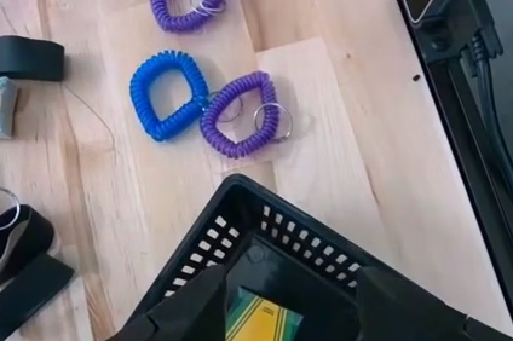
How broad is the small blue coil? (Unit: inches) About 1.8 inches
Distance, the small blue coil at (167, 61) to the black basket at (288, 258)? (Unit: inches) About 5.6 inches
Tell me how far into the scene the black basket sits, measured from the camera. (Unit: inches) About 8.6 inches
